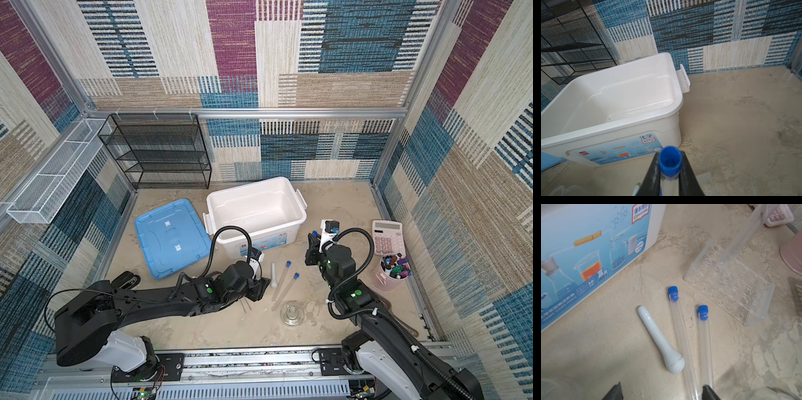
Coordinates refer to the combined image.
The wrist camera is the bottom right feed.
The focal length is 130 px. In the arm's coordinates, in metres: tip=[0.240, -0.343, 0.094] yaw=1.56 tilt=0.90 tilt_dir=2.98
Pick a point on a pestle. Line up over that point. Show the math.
Pestle: pixel (659, 338)
Going straight down, the gripper lands at: (648, 388)
Gap right in the picture ≈ 0.012 m
Gap up in the picture ≈ 0.057 m
Picture right, in the arm's axes = (cos(yaw), sin(yaw)) = (cos(1.56), sin(1.56)) = (0.011, 1.000)
Picture up, in the arm's axes = (-sin(yaw), cos(yaw)) = (-1.000, 0.011)
Move = gap right × picture right + gap up × picture up = 0.012 × (0.011, 1.000) + 0.057 × (-1.000, 0.011) = (-0.057, 0.013) m
New position = tip + move = (0.240, -0.343) + (-0.057, 0.013) = (0.183, -0.330) m
Length of the move = √((-0.057)² + 0.013²) = 0.058 m
Already lined up (within 0.02 m)? 0.058 ≥ 0.02, so no
